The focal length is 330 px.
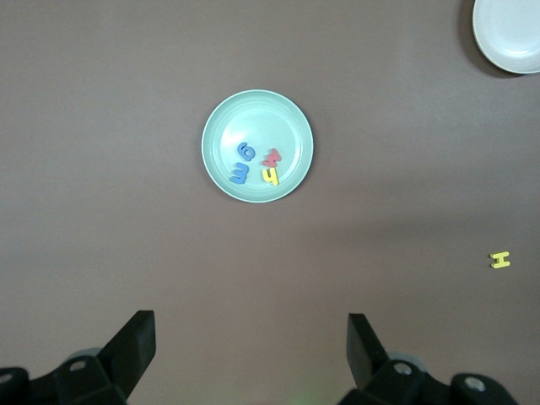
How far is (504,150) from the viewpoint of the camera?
0.61m

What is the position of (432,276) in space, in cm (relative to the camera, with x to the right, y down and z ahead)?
(31.9, 14.0, 64.9)

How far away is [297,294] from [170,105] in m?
0.43

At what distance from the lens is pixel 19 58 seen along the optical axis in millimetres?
577

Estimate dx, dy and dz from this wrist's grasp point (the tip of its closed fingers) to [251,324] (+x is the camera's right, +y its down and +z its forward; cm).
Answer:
(-3.4, 17.8, 49.9)

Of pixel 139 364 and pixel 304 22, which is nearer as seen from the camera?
pixel 139 364

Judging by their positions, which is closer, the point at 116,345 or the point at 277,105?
the point at 116,345

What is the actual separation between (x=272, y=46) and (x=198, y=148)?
0.731 feet

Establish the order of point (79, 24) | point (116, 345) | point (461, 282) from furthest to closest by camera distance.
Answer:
point (461, 282) → point (79, 24) → point (116, 345)

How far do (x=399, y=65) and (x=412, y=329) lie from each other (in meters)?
0.52

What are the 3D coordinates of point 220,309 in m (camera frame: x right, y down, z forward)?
(-0.105, 0.208, 0.658)

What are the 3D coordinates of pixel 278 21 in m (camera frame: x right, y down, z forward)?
(0.009, -0.323, 0.569)

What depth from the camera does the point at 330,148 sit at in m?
0.61

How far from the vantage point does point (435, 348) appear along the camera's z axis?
67.5 centimetres

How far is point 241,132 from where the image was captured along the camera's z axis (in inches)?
23.42

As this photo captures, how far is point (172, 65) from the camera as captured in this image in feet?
1.90

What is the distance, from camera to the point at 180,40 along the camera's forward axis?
0.57 m

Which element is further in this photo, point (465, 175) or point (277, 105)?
point (465, 175)

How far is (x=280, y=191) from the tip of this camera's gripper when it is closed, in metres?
0.44

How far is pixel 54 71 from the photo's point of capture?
581 mm

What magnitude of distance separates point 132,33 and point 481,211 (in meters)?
0.73

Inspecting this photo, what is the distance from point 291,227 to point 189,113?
284 millimetres

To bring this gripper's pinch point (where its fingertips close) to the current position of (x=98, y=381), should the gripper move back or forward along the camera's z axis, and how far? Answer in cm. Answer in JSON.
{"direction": "back", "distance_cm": 6.9}

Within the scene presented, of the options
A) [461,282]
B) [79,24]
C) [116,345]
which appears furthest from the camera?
[461,282]

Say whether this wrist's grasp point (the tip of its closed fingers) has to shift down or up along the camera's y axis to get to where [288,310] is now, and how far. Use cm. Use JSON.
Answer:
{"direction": "down", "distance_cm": 14.9}

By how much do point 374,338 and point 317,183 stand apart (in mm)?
502

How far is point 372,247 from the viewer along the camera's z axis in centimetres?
63.8
